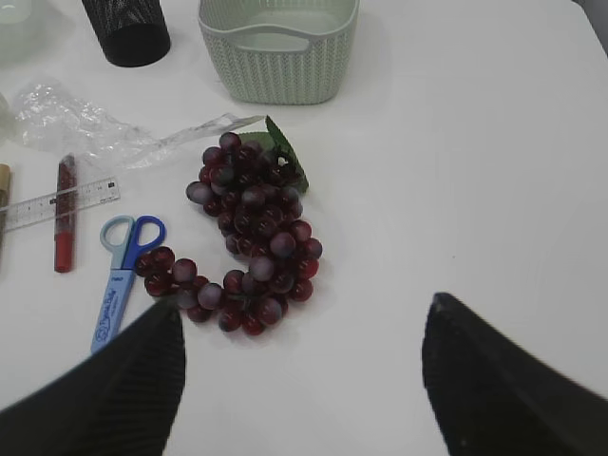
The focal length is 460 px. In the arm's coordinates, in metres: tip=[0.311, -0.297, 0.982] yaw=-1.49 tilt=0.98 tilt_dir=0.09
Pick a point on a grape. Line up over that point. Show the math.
Grape: at (249, 238)
Spot straight below the gripper: (302, 425)
Offset right in the picture ≈ -0.037 m
Offset up in the picture ≈ 0.124 m
Picture right, in the arm's axes = (cos(yaw), sin(yaw)) = (cos(-1.49), sin(-1.49)) = (0.081, -0.997)
Picture up, in the arm's axes = (-sin(yaw), cos(yaw)) = (0.997, 0.081)
Move = offset right · picture right + offset up · picture up = -0.037 · (0.081, -0.997) + 0.124 · (0.997, 0.081) = (0.121, 0.047) m
New position = tip + move = (0.311, -0.297) + (0.121, 0.047) = (0.432, -0.250) m
Length of the move = √(0.121² + 0.047²) = 0.130 m
Lined up before moving (within 0.02 m)? 0.130 ≥ 0.02, so no
